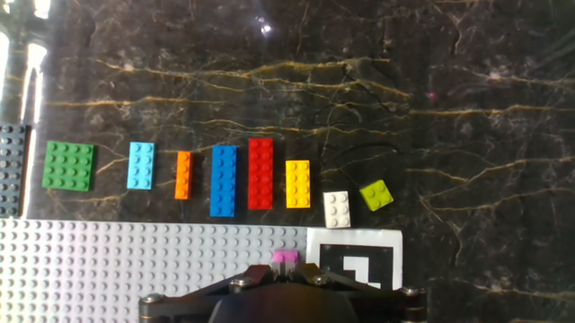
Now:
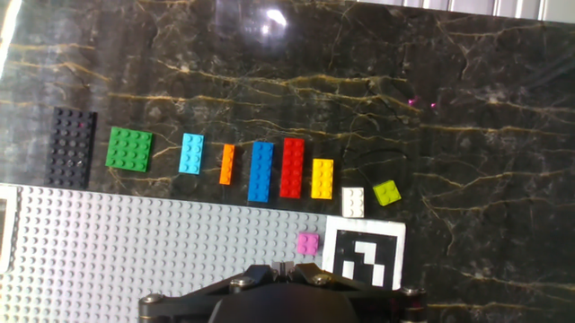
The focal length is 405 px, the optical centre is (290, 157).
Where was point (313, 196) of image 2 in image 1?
[288, 205]
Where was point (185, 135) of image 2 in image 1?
[132, 144]
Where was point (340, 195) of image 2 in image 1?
[321, 202]
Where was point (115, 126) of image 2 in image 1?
[51, 139]
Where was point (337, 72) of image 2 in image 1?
[307, 57]
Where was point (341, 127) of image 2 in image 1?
[317, 122]
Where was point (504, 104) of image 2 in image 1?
[508, 79]
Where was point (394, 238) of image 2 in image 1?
[390, 249]
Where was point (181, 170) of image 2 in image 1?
[129, 185]
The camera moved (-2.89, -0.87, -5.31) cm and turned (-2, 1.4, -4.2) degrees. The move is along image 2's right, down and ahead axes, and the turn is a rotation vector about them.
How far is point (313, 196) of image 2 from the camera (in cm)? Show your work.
Same point in image 1: (288, 205)
Lens distortion: small
With the camera's turn undone = (288, 205) rotated by (2, -1.4, 4.2) degrees = (275, 190)
Shift in x = 275 - 313 = -38 px
Pixels from centre = 275 - 290 = -15 px
Depth = (focal length * move right - pixels from centre * move ahead) / shift = (405 * (-2.89) - (-15) * (-5.31)) / (-38) = (-1170.45 - 79.65) / (-38) = -1250.1 / (-38) = 32.9 cm
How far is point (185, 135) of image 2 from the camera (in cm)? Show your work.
Same point in image 1: (132, 144)
Lens distortion: small
With the camera's turn undone = (132, 144) rotated by (2, -1.4, 4.2) degrees = (122, 118)
Shift in x = 122 - 185 = -63 px
Pixels from centre = 122 - 290 = -168 px
Depth = (focal length * move right - pixels from centre * move ahead) / shift = (405 * (-2.89) - (-168) * (-5.31)) / (-63) = (-1170.45 - 892.08) / (-63) = -2062.53 / (-63) = 32.7 cm
